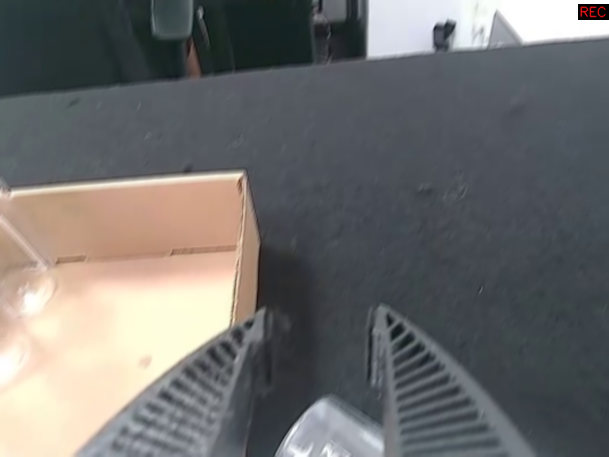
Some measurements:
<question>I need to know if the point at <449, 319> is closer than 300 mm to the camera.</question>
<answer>Yes</answer>
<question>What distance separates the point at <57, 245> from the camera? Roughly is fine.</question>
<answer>About 287 mm from the camera.</answer>
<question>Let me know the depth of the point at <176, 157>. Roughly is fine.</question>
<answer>It's roughly 365 mm from the lens.</answer>
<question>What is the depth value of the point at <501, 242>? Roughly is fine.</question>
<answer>276 mm, roughly.</answer>
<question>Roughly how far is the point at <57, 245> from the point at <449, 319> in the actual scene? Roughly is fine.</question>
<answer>Straight line: 211 mm.</answer>
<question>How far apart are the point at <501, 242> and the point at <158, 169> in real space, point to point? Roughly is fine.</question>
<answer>Straight line: 225 mm.</answer>
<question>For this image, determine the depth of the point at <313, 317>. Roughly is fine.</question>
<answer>Approximately 255 mm.</answer>
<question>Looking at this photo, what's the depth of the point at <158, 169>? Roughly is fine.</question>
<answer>It's roughly 356 mm from the lens.</answer>
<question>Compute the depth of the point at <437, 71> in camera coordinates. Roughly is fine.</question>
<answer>It's roughly 408 mm from the lens.</answer>
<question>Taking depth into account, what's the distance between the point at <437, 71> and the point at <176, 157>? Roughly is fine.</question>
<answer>Somewhere around 211 mm.</answer>
